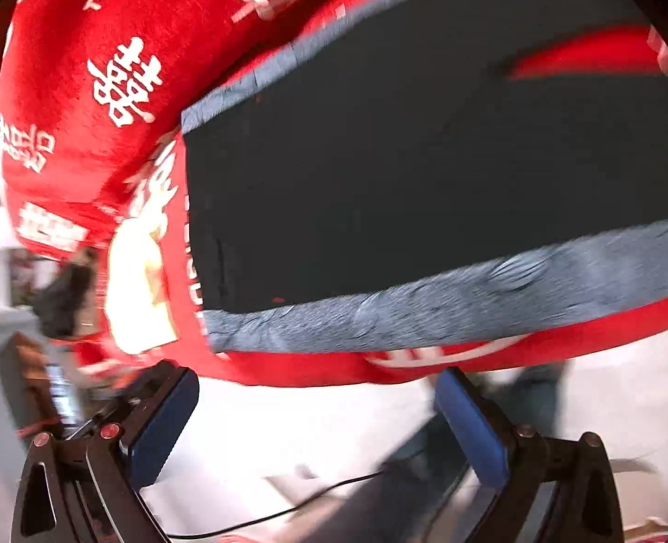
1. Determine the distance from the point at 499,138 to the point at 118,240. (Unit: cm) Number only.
81.3
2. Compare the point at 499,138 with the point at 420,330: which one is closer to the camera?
point at 499,138
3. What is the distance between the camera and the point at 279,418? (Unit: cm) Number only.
96.0
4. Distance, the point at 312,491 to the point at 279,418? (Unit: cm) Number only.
33.2
